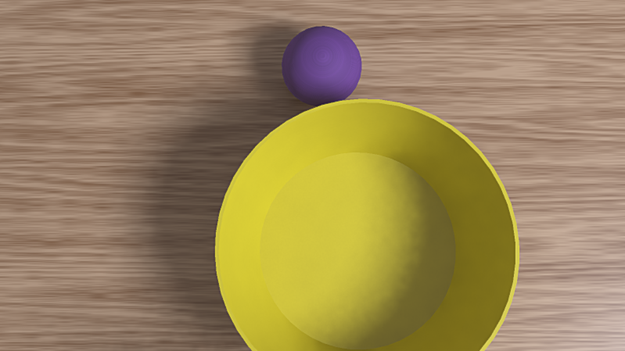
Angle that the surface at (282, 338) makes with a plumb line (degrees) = 17
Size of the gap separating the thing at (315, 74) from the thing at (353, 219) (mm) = 14
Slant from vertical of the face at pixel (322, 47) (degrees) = 78
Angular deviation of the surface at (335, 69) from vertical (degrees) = 65
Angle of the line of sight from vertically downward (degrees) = 6
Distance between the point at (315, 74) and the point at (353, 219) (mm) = 77
